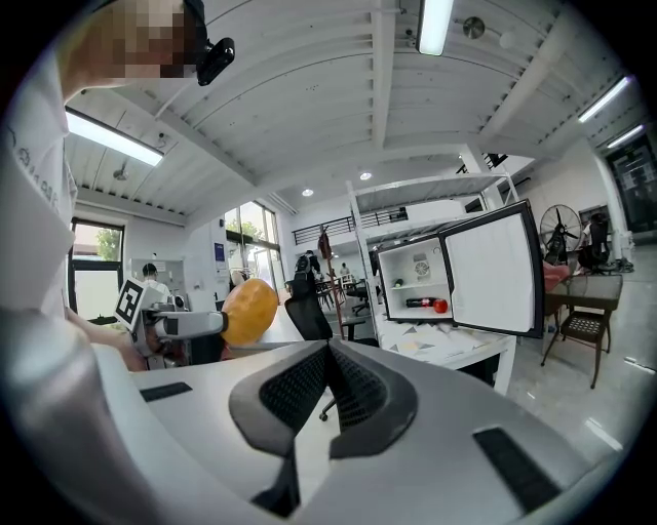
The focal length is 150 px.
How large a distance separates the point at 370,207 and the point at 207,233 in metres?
3.646

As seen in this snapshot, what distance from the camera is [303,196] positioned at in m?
6.594

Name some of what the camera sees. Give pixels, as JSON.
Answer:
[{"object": "small black fridge", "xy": [423, 288]}]

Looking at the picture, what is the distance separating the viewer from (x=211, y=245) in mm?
3209

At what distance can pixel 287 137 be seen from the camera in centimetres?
157.3

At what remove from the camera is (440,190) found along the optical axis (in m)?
1.453

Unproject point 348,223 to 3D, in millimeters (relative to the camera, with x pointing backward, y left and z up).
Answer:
(-6891, -909, 1852)

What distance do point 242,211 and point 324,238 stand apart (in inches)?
179.02

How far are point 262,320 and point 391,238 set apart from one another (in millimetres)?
1850

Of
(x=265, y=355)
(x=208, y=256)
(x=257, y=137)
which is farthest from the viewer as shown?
(x=208, y=256)

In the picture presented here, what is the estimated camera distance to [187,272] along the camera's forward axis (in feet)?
8.040

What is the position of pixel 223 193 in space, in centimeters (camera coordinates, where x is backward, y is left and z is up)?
(-224.8, 181.5, 121.8)

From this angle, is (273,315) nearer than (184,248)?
Yes

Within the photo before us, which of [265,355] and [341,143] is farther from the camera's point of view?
[341,143]

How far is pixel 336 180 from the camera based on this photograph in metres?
5.811

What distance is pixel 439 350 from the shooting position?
0.496 metres

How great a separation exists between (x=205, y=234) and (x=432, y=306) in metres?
4.289

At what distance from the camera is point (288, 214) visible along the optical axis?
7659mm
